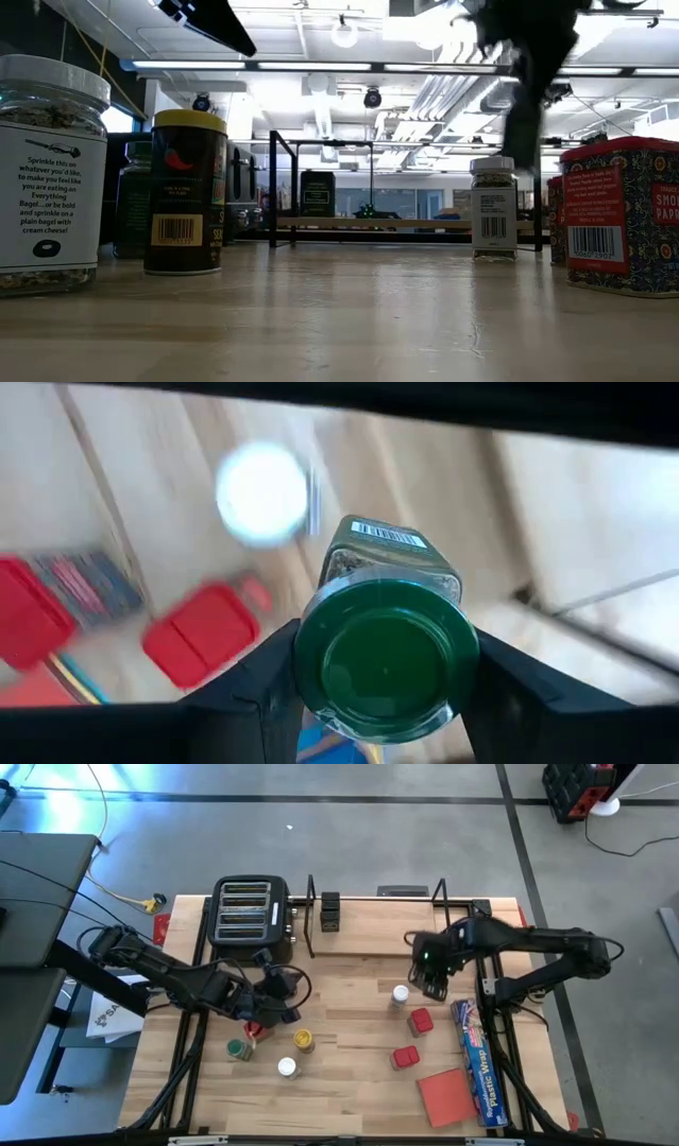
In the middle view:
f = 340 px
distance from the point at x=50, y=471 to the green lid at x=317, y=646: 31cm.
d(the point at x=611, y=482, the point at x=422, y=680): 24cm.
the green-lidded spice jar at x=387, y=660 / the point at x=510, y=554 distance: 24cm.
